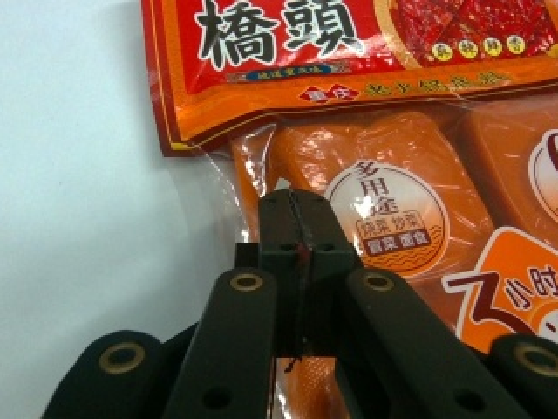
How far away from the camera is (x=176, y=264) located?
117 mm

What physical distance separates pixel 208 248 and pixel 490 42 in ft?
0.476

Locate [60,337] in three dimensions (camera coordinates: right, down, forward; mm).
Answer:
(-62, 36, 103)

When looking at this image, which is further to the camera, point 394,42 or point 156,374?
point 394,42

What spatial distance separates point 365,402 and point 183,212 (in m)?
0.082

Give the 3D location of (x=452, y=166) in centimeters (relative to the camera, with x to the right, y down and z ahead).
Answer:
(4.7, -1.2, 10.5)

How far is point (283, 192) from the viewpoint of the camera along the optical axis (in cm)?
9.7

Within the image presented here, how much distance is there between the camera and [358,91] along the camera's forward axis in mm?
131

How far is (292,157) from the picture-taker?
0.345 feet

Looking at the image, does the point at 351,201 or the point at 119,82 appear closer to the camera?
the point at 351,201

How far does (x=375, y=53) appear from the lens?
0.504ft

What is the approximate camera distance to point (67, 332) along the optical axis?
104mm

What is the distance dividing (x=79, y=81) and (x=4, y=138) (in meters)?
0.035

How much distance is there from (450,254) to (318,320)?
0.038 meters

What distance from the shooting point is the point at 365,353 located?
0.061m

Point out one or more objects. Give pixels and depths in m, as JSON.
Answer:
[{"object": "packet", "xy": [443, 175], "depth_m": 0.103}]

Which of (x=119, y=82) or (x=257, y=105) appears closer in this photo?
(x=257, y=105)

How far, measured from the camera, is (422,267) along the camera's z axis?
91 millimetres
